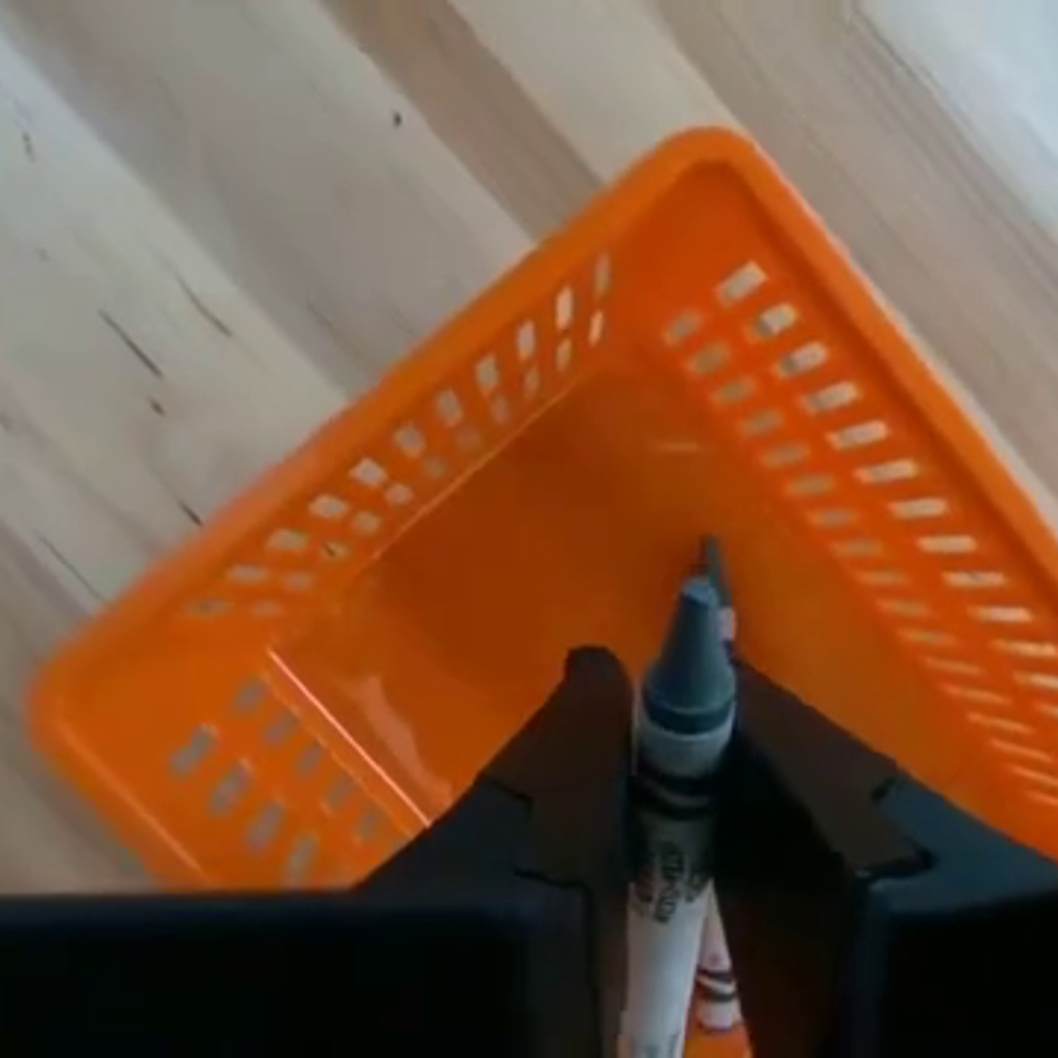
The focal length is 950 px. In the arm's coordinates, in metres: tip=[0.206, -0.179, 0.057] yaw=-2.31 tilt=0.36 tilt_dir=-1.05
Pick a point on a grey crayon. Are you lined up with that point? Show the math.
Grey crayon: pixel (677, 706)
Going straight down, the gripper lands at: (604, 624)
Error right in the image ~ -0.005 m (measured parallel to the ground, though from here the point appears right of the landing spot)
Error up in the image ~ 0.002 m
Image right, in the arm's axes = (cos(yaw), sin(yaw)) = (cos(-2.31), sin(-2.31)) = (-0.674, -0.739)
Image up, in the arm's axes = (-sin(yaw), cos(yaw)) = (0.739, -0.674)
Move = error right * image right + error up * image up = -0.005 * (-0.674, -0.739) + 0.002 * (0.739, -0.674) = (0.005, 0.002) m
Target = tip + move = (0.206, -0.179) + (0.005, 0.002) = (0.211, -0.177) m
Distance to move = sqrt(0.005**2 + 0.002**2) = 0.005 m
Lined up (within 0.02 m)? 0.005 < 0.02, so yes
